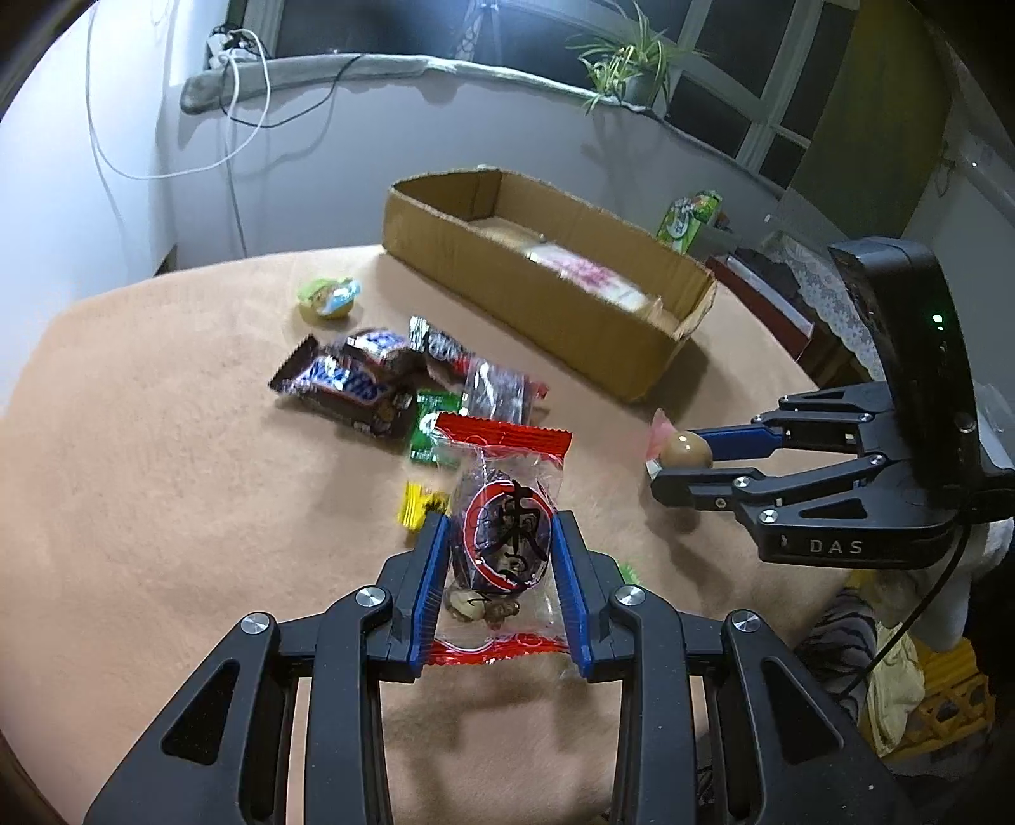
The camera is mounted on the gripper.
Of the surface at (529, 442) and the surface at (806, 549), the surface at (806, 549) is higher.
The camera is 16.3 centimeters above the tabletop.
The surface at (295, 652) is 7.7 centimeters above the tabletop.
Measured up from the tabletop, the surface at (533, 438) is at 5.7 centimeters.
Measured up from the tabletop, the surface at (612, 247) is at 3.4 centimeters.
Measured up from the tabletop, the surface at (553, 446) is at 5.3 centimeters.
